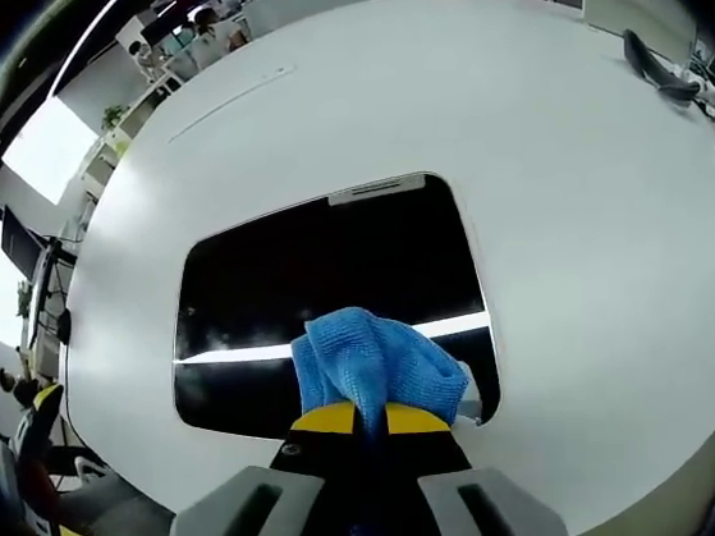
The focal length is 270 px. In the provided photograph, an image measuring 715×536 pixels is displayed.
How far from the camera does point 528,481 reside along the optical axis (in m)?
0.089

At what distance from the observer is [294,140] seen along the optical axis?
0.244 meters

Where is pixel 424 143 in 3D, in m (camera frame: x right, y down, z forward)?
(0.053, -0.100, 0.196)

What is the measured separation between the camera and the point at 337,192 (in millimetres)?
193

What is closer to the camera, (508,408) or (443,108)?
(508,408)

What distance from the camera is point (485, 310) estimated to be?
0.430 ft

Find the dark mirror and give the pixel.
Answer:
[316,279]

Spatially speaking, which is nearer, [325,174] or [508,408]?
[508,408]

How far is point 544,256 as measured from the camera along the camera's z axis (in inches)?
5.38

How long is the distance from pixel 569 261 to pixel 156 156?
63.4 centimetres

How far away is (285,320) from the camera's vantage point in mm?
163

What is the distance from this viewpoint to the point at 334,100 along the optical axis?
25.9cm

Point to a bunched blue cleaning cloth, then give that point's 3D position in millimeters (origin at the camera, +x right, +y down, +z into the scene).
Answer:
(375,369), at (7, 41, 104)

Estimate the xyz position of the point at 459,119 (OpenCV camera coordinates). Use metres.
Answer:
(0.089, -0.132, 0.199)

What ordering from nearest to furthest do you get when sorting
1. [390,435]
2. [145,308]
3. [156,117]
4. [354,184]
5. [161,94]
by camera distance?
[390,435], [354,184], [145,308], [156,117], [161,94]

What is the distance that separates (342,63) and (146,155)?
48.0 centimetres

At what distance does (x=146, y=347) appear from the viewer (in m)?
0.200

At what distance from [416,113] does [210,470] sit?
1.135 ft

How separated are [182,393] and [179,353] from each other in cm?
3.4

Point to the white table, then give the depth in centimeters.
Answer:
(571,177), 15.0 centimeters
